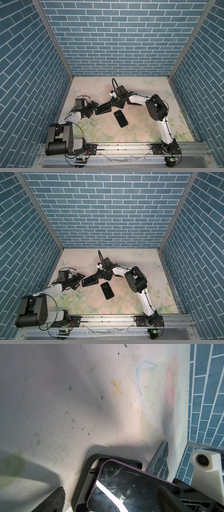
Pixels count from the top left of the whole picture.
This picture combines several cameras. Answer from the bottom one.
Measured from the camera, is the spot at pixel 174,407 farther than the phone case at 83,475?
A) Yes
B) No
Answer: A
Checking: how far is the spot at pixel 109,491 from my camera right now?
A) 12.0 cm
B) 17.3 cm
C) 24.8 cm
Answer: A
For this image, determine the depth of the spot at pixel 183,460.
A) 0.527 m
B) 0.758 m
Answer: B
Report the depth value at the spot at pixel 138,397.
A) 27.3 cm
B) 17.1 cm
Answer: B
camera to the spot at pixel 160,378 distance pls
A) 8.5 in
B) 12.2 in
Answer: A
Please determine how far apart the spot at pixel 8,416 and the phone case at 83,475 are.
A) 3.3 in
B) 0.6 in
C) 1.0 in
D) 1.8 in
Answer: A
